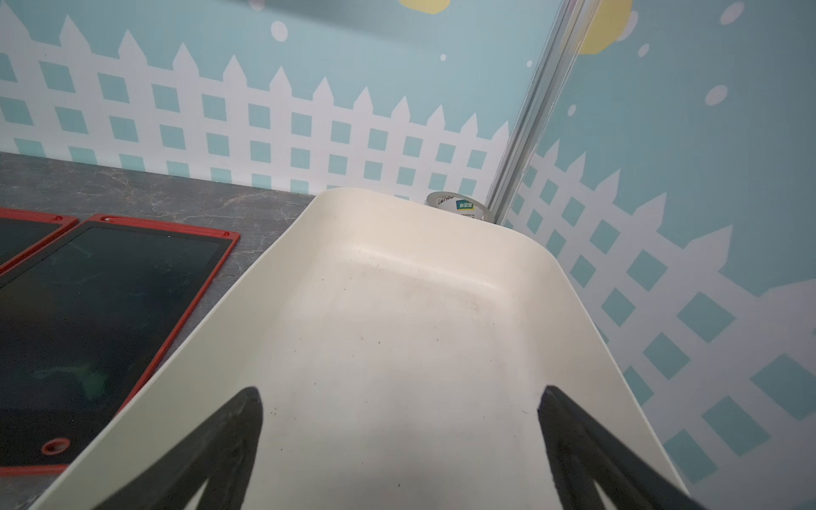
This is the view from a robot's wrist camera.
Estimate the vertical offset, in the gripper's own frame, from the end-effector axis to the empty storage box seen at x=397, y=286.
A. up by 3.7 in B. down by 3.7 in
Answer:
B
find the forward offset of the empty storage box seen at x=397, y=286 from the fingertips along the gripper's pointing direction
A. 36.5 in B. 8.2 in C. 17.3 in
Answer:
B
